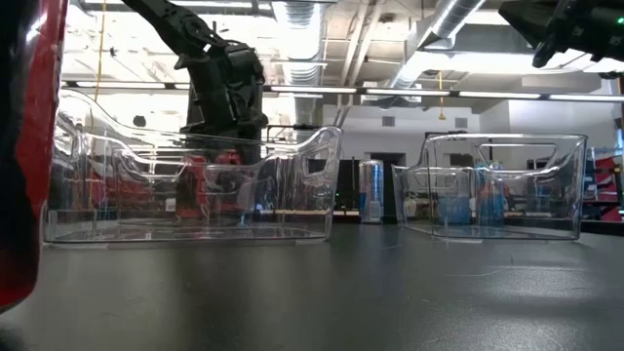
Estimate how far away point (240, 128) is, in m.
0.562
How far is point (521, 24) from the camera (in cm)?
45.7
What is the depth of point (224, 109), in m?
0.583
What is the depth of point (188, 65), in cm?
54.0
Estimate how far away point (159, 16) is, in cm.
52.0
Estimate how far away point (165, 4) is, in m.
0.528
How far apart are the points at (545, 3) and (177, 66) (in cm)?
55.5
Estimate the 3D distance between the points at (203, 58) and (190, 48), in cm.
2.6
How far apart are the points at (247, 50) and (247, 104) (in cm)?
10.4
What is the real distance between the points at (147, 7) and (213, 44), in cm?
11.0
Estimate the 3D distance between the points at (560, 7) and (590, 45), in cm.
6.7
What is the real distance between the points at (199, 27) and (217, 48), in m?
0.042
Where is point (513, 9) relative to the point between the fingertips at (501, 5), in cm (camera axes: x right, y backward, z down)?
0.5, 1.8, 1.5
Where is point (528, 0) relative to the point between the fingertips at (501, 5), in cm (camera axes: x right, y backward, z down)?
2.1, 2.8, 0.8
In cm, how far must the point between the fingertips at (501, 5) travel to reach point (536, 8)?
4.8
